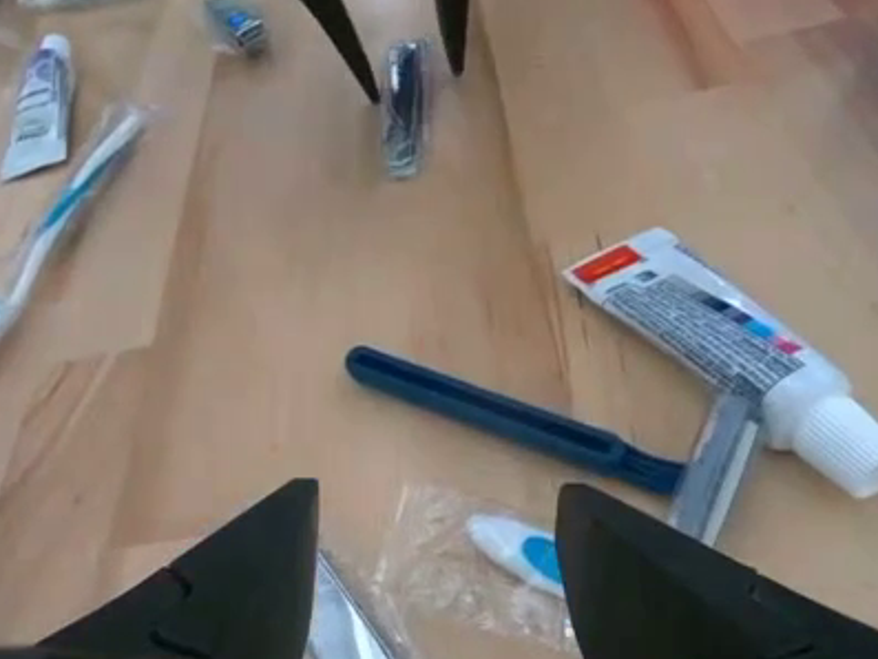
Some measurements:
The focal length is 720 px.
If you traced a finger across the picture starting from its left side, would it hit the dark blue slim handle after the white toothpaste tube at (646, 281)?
no
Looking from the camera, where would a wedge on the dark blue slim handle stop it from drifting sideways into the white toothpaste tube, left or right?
right
